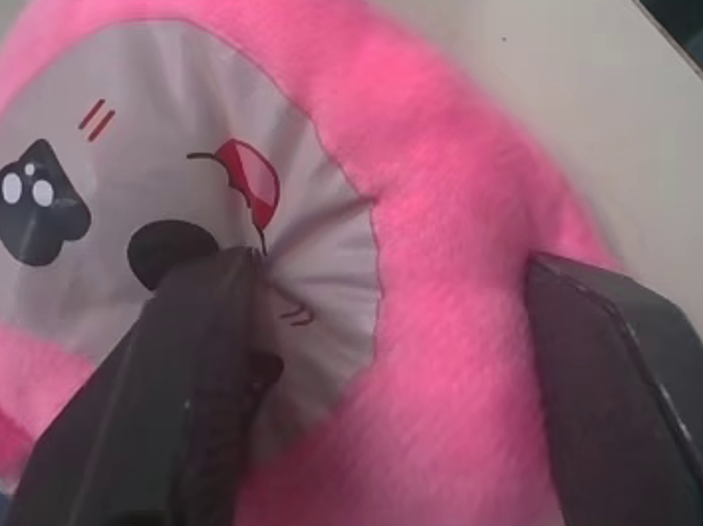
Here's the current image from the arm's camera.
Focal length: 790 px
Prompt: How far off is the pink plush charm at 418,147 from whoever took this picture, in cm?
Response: 9.6 cm

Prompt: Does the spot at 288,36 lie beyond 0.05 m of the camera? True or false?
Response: true

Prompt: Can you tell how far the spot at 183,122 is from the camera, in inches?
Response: 3.8 in

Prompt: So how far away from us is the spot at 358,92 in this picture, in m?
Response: 0.097 m

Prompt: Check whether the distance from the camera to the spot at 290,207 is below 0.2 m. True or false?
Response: true

